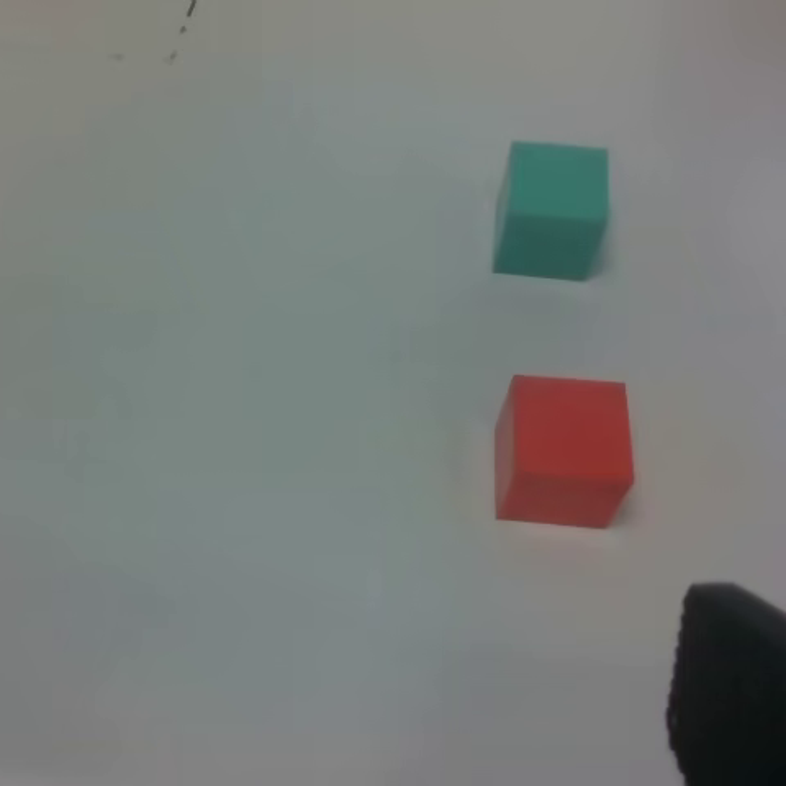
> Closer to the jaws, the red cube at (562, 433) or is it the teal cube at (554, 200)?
The red cube.
